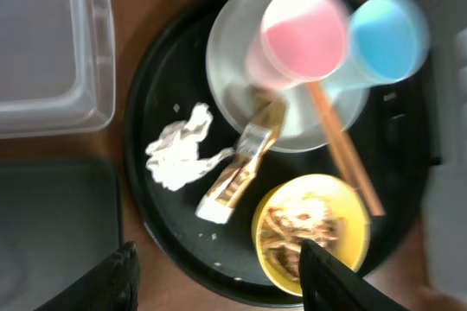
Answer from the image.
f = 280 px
How far is the yellow bowl at <347, 207> displaced sideways from the gripper fingers? Right 13.5 centimeters
What lateral offset separates the round black tray at <208, 247> from the gripper's fingertips? Left 1.3 centimeters
How much further along its pointing direction must the tool tip go to reach the level of the yellow bowl at <347, 207>? Roughly 17.4 centimeters
would 20 centimeters of forward travel leave the gripper short of the round black tray at <208, 247> Nope
